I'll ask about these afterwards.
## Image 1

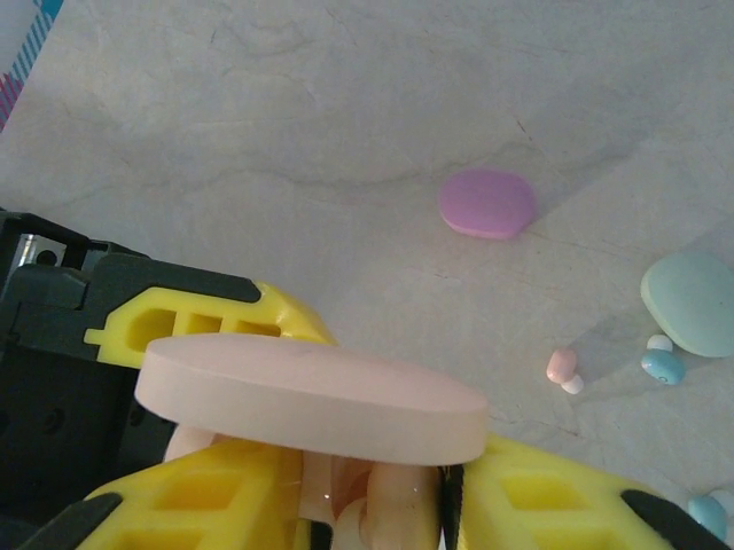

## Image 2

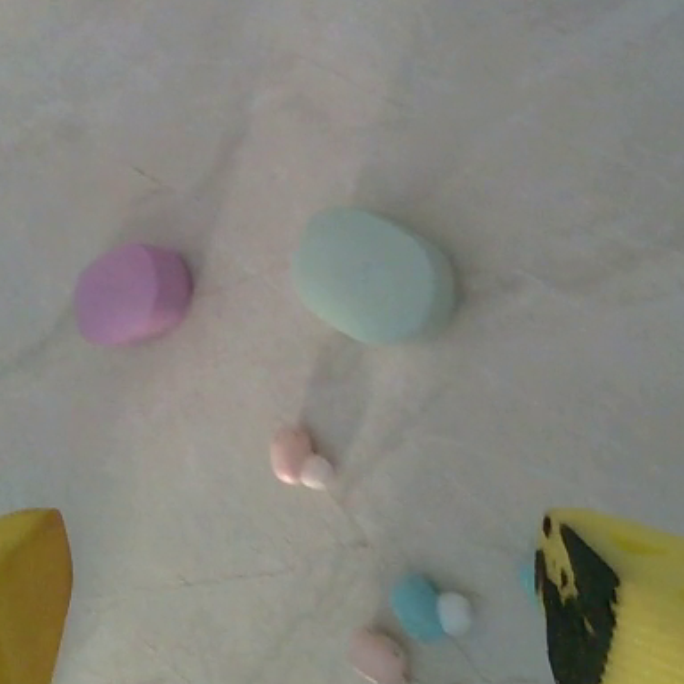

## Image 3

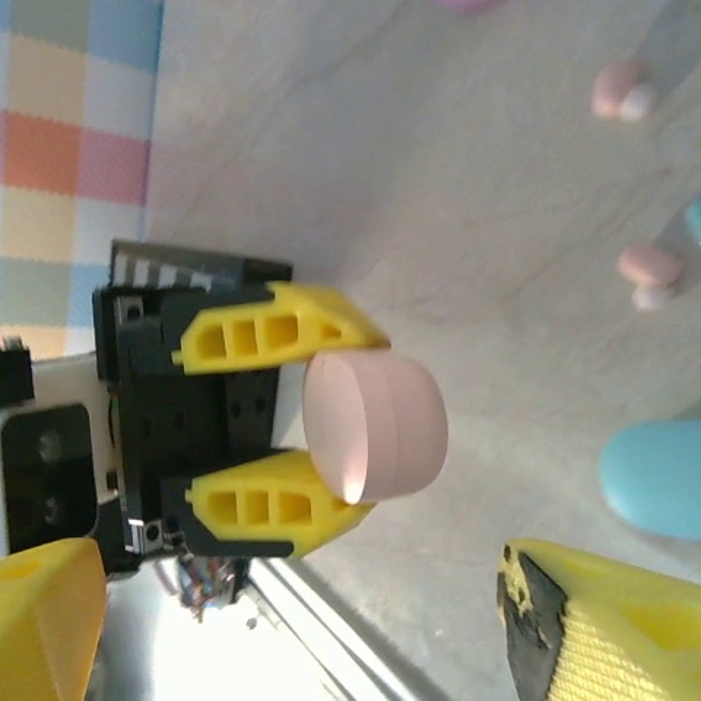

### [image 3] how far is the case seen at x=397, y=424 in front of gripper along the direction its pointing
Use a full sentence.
The remaining forward travel before the fingers are even with the case seen at x=397, y=424 is 1.9 inches.

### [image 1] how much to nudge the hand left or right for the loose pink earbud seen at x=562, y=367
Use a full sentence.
The lateral offset of the loose pink earbud seen at x=562, y=367 from the gripper fingertips is 4.6 inches right.

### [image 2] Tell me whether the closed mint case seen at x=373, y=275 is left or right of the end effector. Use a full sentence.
In the photo, the closed mint case seen at x=373, y=275 is found to the right of the gripper.

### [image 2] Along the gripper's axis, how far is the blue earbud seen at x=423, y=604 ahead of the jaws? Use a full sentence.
Moving straight along its axis, the tool tip reaches the level of the blue earbud seen at x=423, y=604 after 3.6 inches.

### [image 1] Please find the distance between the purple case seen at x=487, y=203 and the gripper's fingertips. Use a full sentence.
From the fingertips, the distance to the purple case seen at x=487, y=203 comes to 8.6 inches.

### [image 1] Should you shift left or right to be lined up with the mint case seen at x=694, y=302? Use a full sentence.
With the gripper as reference, the mint case seen at x=694, y=302 sits to the right.

